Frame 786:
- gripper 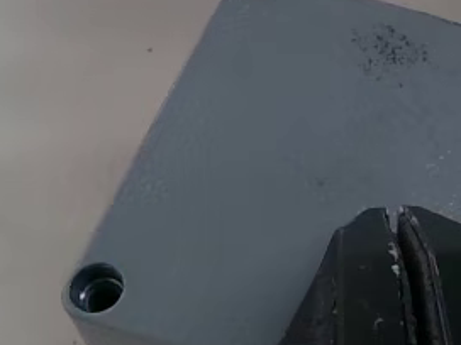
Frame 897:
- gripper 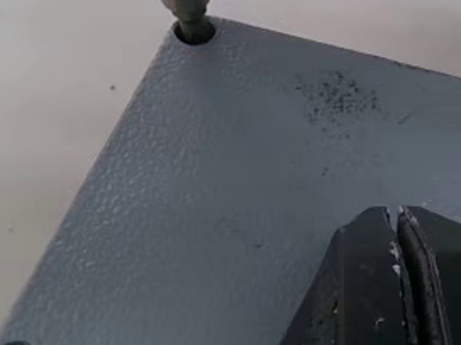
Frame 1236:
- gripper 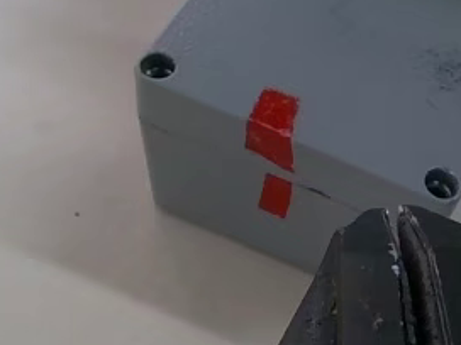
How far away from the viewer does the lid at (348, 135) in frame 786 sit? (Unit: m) 0.112m
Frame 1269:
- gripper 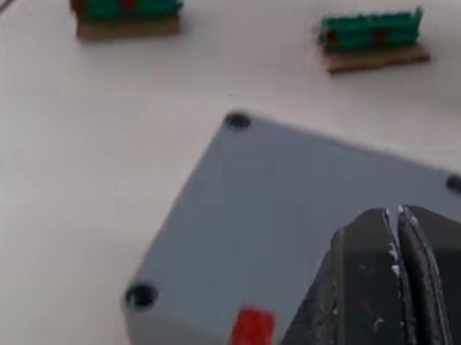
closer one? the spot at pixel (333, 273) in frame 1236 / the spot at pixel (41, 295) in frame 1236 The spot at pixel (333, 273) in frame 1236
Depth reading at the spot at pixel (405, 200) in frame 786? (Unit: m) 0.105m
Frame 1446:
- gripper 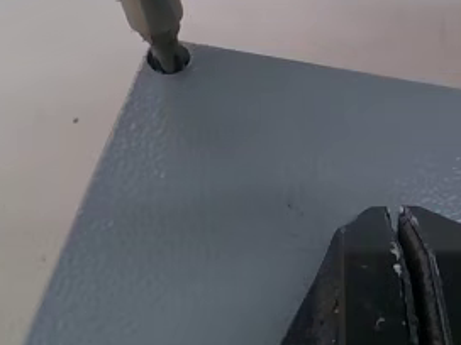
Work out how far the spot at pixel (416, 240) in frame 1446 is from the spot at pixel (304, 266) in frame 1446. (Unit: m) 0.022m
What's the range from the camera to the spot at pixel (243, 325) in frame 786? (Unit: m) 0.095m
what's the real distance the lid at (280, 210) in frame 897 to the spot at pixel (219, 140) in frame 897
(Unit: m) 0.017m
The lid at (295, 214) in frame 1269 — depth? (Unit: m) 0.178m
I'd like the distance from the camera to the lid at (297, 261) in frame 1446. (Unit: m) 0.102m
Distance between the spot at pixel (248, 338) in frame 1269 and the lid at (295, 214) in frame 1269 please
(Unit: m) 0.038m
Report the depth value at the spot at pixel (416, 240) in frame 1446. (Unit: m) 0.085m
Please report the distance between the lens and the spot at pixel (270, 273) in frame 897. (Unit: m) 0.101m
